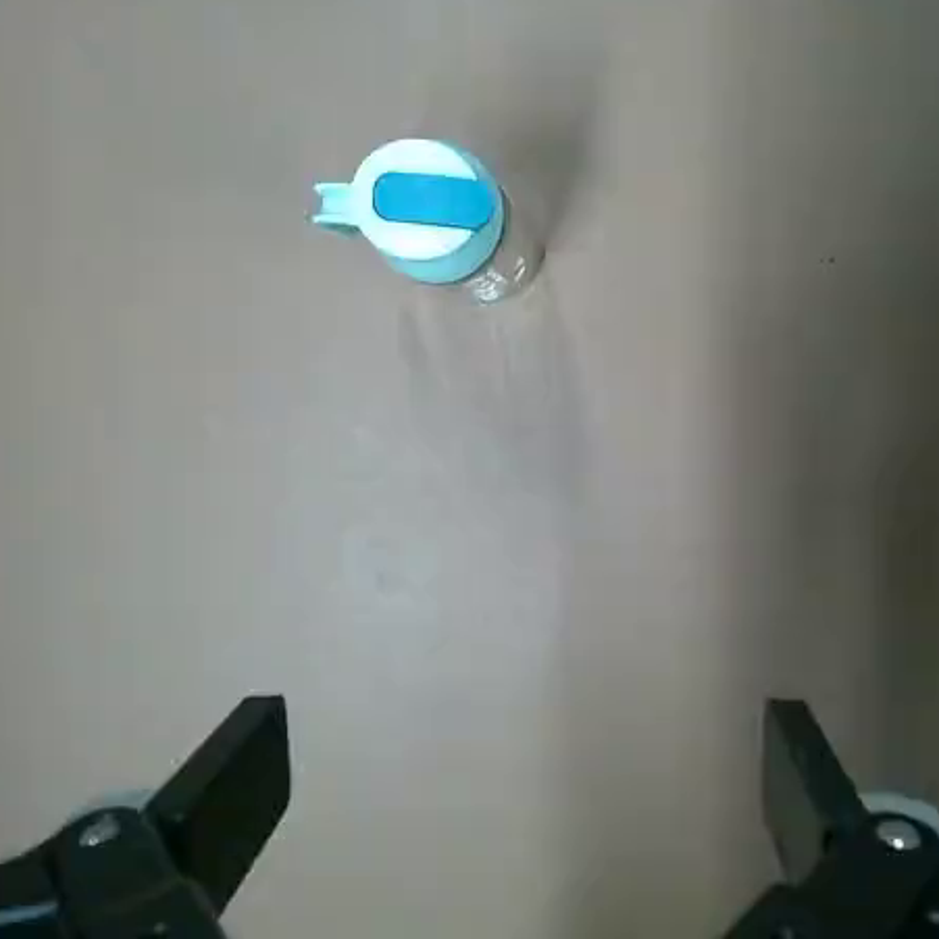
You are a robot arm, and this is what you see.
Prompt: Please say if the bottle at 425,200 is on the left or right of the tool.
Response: Left, judging by the image.

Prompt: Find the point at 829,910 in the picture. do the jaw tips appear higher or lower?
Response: The jaw tips are higher in the picture.

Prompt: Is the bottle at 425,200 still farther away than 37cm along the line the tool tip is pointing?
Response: No.

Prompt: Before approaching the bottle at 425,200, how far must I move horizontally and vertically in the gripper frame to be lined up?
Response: Move 6.1cm to the left and 13.5cm up.

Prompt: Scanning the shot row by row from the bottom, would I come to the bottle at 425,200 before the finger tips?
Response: No.

